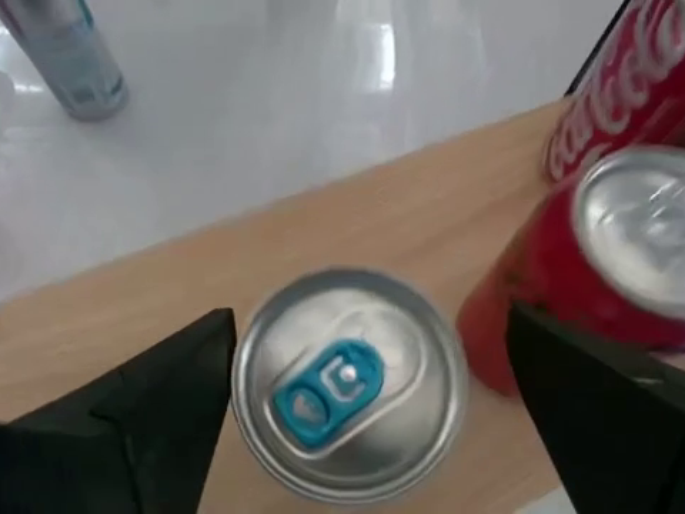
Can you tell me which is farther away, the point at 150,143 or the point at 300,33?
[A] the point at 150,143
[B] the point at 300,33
[B]
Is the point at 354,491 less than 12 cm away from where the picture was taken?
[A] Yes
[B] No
[A]
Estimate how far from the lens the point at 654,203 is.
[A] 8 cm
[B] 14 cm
[B]
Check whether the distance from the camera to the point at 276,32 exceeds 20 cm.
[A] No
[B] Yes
[B]
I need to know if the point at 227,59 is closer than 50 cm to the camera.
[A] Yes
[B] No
[A]
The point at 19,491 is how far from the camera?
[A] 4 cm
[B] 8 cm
[A]
